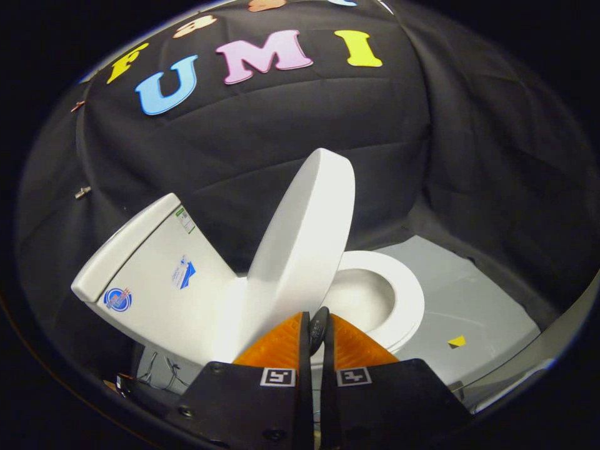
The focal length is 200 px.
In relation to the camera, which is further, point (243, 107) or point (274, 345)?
point (243, 107)

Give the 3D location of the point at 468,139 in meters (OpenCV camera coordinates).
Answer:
(0.691, -0.429, 0.565)

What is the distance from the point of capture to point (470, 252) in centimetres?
65.9

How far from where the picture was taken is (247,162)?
73.3 cm

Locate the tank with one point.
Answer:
(154, 274)

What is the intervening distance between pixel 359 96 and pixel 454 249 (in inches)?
33.49

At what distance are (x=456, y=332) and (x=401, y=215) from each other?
72.4 centimetres

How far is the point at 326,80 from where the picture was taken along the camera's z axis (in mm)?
589

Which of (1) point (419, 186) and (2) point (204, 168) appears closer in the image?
(2) point (204, 168)

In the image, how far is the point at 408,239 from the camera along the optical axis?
90.2 cm

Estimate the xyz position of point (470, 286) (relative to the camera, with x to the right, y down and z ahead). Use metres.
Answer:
(0.621, 0.255, 0.526)

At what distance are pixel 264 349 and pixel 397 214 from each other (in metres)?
1.03

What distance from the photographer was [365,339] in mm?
94

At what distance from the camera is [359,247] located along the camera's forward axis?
98.2 centimetres

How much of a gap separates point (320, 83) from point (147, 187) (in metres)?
0.85

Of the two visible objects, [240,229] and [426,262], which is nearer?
[426,262]

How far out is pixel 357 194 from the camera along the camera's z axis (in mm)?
876

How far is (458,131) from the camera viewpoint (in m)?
0.59
